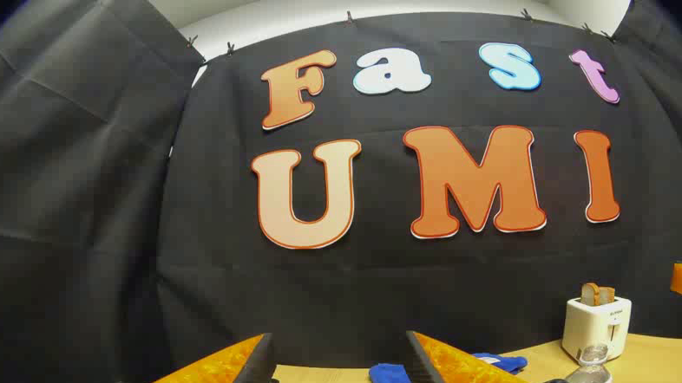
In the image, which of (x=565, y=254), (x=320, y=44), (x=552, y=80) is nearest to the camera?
(x=565, y=254)

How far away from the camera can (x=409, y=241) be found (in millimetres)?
645

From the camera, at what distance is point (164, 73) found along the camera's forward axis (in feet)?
2.624

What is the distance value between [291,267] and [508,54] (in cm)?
103.9

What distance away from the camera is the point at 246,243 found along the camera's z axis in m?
0.716

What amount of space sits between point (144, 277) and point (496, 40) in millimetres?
1439

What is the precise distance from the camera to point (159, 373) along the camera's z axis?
509 millimetres

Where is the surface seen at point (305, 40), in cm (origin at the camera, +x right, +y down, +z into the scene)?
(-13.0, -66.3, 91.3)

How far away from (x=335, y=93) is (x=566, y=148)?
70.6cm

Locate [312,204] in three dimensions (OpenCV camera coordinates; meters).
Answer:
(-0.074, 0.037, 0.722)

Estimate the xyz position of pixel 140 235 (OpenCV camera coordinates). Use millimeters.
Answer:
(-566, 124, 628)

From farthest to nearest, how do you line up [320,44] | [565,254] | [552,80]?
[320,44] > [552,80] > [565,254]

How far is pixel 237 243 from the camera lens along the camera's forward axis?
720mm

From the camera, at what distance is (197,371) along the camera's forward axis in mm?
85

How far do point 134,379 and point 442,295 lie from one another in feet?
2.883

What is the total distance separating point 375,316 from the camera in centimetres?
61.8

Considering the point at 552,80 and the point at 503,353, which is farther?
the point at 552,80

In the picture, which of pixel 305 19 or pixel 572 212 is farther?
pixel 305 19

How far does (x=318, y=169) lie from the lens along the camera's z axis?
74.5 cm

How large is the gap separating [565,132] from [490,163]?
0.951ft

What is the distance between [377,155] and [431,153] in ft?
0.461

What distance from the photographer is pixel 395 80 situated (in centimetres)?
76.9
